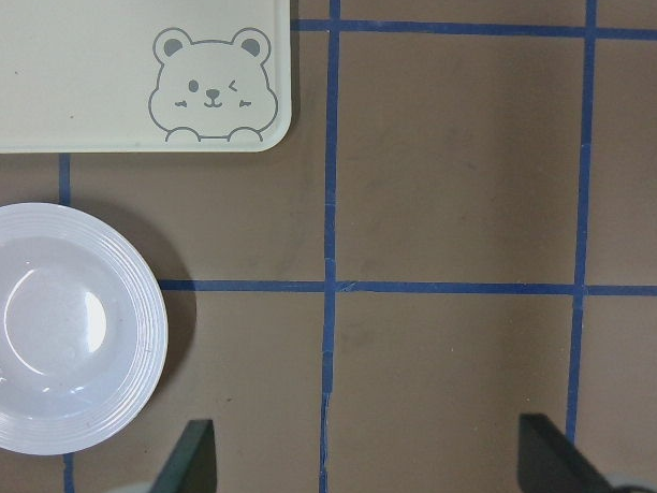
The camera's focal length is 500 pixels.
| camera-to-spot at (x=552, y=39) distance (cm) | 46 |
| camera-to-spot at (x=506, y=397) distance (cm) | 48 |
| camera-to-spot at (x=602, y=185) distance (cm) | 47 |
